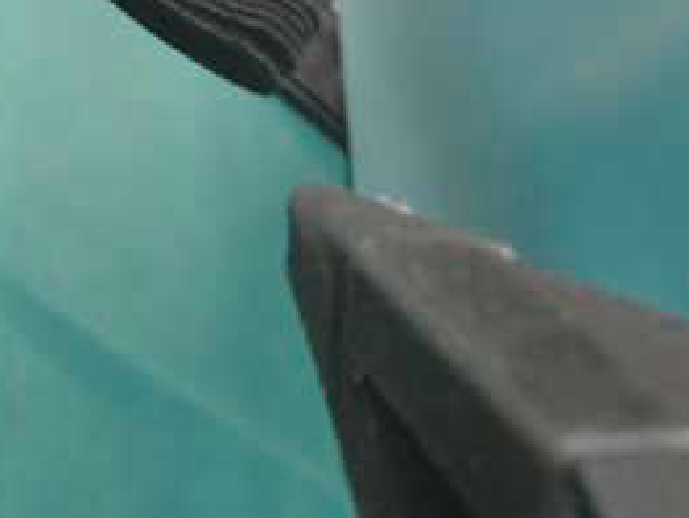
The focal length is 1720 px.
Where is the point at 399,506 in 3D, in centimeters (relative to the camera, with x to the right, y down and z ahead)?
(0.4, 1.8, 13.1)

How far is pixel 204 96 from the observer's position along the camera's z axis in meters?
0.76

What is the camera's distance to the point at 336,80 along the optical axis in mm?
889

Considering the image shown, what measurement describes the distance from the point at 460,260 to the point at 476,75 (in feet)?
2.32

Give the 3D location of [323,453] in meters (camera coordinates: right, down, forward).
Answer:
(-0.008, 0.073, 0.656)

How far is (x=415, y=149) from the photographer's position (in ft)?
2.69

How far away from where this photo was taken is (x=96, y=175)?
2.082 ft

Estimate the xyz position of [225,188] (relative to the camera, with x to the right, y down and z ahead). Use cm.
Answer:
(-5.0, -2.9, 72.1)

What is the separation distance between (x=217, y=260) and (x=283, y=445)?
8.3 centimetres

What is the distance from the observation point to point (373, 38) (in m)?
0.90

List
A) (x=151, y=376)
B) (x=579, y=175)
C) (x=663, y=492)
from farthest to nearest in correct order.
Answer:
(x=579, y=175)
(x=151, y=376)
(x=663, y=492)

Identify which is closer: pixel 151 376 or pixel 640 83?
pixel 151 376

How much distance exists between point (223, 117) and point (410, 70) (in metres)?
0.14

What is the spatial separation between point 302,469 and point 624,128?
0.672ft

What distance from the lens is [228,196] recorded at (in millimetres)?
716

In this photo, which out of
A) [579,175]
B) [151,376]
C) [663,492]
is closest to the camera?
[663,492]

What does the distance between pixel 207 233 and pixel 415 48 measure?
22.9 centimetres

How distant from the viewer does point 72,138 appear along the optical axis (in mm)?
635

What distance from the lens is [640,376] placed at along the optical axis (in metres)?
0.09

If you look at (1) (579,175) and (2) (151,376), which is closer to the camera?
(2) (151,376)

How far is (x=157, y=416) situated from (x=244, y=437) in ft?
0.16

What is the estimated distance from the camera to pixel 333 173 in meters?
0.83
